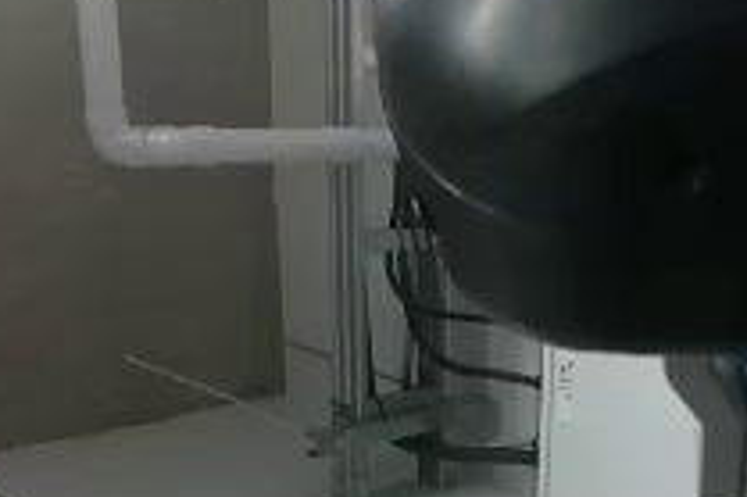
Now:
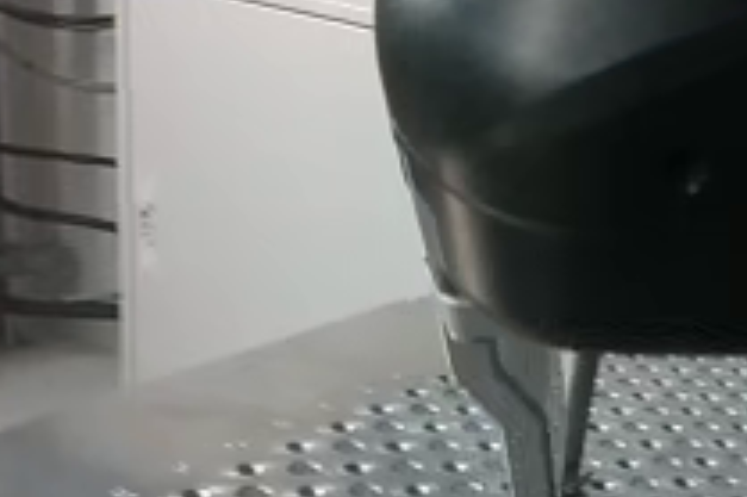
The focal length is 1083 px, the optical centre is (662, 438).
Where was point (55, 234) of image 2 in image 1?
[483, 388]
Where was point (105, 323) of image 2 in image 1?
[522, 468]
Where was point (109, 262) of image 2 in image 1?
[528, 413]
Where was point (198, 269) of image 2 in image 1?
[608, 420]
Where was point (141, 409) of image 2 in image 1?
out of view
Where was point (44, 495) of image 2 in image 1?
out of view
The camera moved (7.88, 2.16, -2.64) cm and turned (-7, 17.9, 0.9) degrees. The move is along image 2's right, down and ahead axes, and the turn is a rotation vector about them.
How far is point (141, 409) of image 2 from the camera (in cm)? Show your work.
Match in image 1: out of view, so can't triangulate
Depth by eye ≈ 32.1 cm
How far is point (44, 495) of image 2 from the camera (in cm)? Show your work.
Match in image 1: out of view, so can't triangulate
Depth by eye ≈ 26.9 cm
